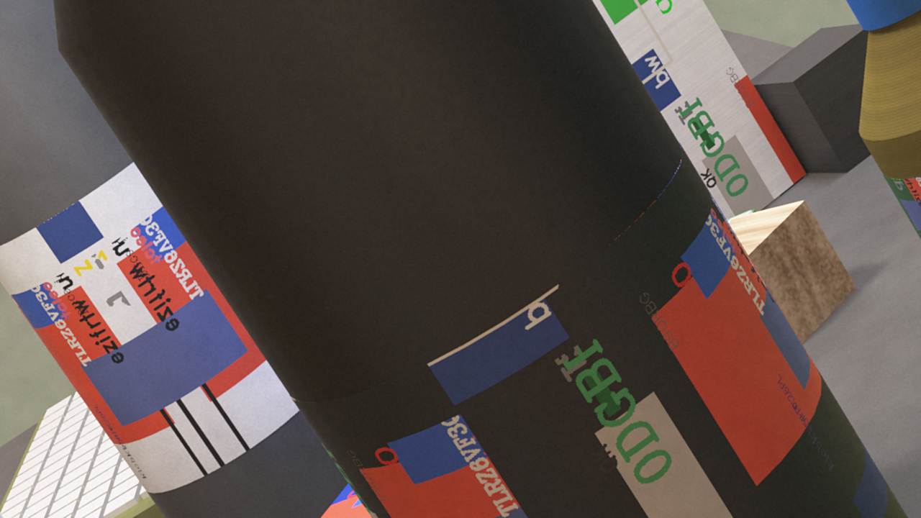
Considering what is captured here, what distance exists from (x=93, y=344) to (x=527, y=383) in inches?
20.12

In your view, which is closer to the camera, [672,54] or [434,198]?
[434,198]

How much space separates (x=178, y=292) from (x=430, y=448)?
19.18 inches

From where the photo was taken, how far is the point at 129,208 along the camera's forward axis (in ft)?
2.929

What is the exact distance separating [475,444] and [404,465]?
0.016 meters

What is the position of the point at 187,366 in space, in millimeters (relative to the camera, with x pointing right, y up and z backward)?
(-103, -41, -903)

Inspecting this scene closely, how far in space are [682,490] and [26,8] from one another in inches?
20.30

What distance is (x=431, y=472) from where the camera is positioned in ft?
1.399

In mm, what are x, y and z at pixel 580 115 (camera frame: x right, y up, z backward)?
(21, 25, -418)

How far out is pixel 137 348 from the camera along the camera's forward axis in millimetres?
900

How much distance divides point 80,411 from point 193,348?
0.388 metres

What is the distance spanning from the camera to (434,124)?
0.405 m

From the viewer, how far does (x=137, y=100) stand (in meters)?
0.416

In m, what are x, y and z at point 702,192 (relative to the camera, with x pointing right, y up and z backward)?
(0.045, 0.012, -0.444)

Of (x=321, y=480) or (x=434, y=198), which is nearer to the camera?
(x=434, y=198)

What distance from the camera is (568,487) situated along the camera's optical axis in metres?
0.421

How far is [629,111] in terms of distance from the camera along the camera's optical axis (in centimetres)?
42.9

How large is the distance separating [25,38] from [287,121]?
19.47 inches

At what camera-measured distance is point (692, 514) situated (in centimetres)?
42.4

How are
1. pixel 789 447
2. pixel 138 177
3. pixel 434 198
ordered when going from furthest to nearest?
pixel 138 177
pixel 789 447
pixel 434 198

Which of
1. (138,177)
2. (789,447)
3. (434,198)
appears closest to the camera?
(434,198)

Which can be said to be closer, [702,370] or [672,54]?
[702,370]

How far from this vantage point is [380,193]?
1.335 feet
